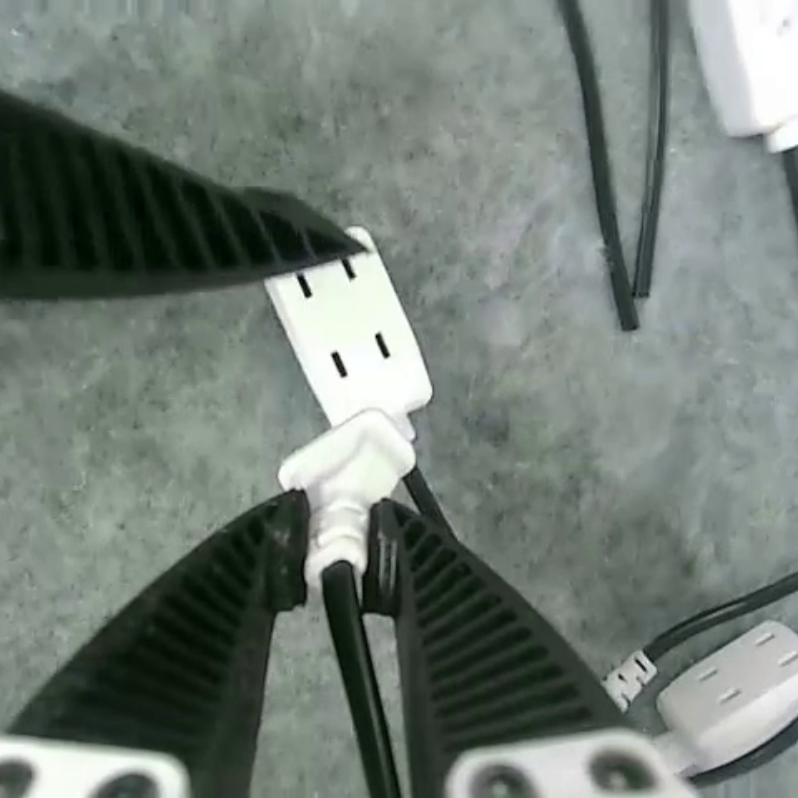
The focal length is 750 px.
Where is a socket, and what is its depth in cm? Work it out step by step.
Position in the image: (346, 333)
Opposite edges: (304, 369), (408, 322)
Apparent size = √((408 - 304)² + (369 - 322)²) = 114 px
True size ≈ 2.9 cm
Depth = focal length × true size / apparent size = 750 × 2.9 / 114 = 19.1 cm
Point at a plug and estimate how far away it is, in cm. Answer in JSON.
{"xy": [353, 458], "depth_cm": 14.6}
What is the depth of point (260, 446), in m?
0.209
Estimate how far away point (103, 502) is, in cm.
20.3
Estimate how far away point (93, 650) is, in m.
0.090
